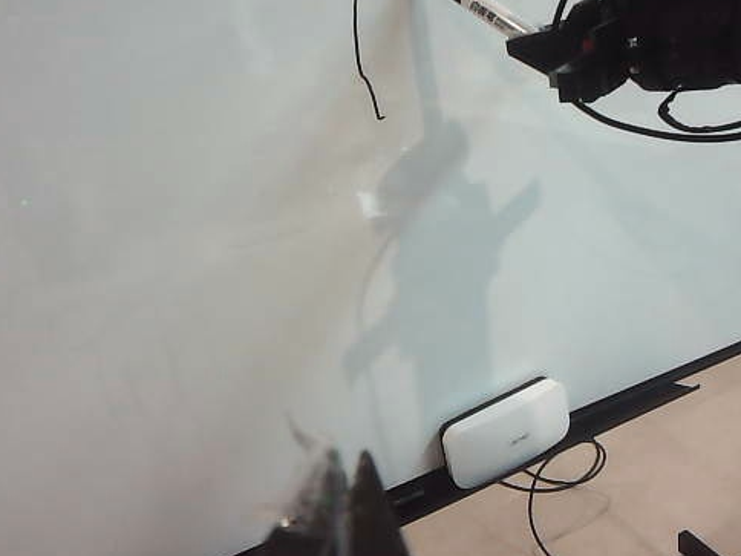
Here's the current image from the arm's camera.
How far to the side of the end effector does the pen @ (473, 9) lie? Answer in cm. Answer: From here, 4.9 centimetres right.
What's the approach-axis offset to the pen @ (473, 9) from the fingertips? Answer in cm. Answer: The pen @ (473, 9): 43.8 centimetres.
